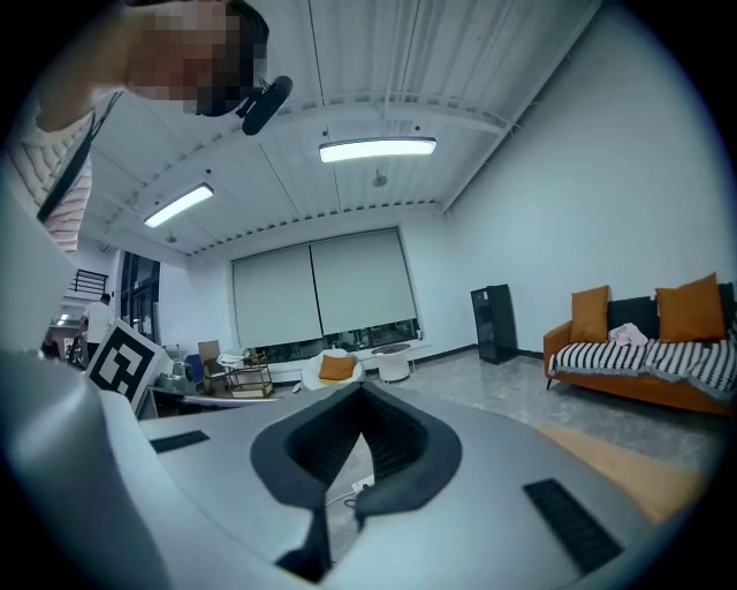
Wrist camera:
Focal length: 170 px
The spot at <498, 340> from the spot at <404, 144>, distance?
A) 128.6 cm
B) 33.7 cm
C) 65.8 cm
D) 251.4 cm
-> D
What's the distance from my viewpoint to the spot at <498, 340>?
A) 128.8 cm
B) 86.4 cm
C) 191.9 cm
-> C
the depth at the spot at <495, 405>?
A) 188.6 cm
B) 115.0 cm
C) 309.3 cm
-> B
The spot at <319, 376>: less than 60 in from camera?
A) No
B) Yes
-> A
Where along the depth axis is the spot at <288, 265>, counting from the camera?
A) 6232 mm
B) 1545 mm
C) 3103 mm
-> C
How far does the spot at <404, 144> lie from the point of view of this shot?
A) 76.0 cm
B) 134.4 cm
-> B
